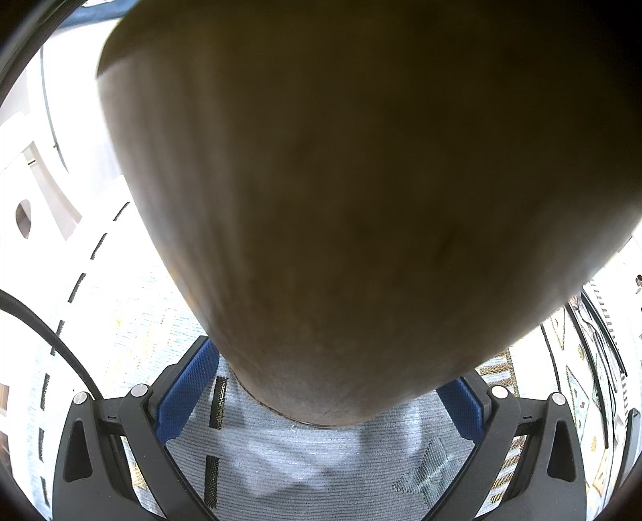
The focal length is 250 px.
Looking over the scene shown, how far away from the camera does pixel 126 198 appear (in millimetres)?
196

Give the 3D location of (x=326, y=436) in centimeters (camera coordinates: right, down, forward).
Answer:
(0.3, 8.8, 10.3)

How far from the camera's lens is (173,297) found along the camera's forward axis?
0.143m

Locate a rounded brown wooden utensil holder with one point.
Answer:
(341, 200)

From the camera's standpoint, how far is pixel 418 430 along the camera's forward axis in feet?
0.345

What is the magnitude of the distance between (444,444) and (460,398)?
0.053 m

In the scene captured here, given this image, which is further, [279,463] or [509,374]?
[509,374]

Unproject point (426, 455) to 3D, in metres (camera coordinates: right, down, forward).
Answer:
(0.058, 0.105, 0.095)

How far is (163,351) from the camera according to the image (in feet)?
0.393

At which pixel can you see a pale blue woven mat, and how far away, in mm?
[321,461], 93 mm

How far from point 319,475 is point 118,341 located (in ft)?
0.473

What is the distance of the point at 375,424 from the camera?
10.9 centimetres

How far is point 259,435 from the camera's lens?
100mm

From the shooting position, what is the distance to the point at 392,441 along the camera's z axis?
0.334 feet

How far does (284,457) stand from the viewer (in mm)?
93

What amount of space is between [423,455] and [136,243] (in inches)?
9.95

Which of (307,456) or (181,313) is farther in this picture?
(181,313)

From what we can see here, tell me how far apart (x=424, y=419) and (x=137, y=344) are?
7.00 inches
